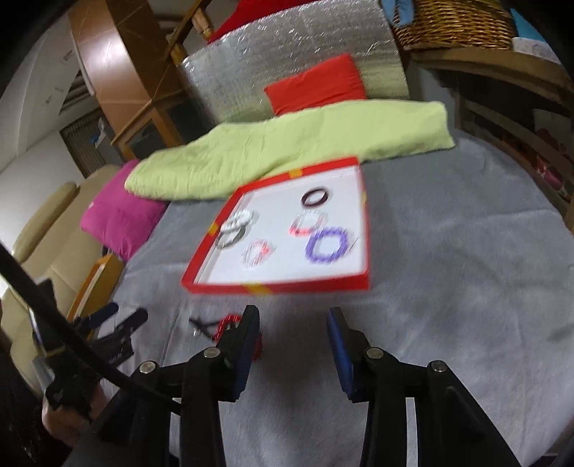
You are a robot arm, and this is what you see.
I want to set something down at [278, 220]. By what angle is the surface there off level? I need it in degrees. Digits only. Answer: 2
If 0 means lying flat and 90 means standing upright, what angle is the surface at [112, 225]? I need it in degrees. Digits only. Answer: 39
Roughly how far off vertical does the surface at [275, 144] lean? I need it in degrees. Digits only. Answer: 63
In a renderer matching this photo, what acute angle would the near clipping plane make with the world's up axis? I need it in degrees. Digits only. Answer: 36
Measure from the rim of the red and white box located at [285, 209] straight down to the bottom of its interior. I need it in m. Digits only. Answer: 0.02
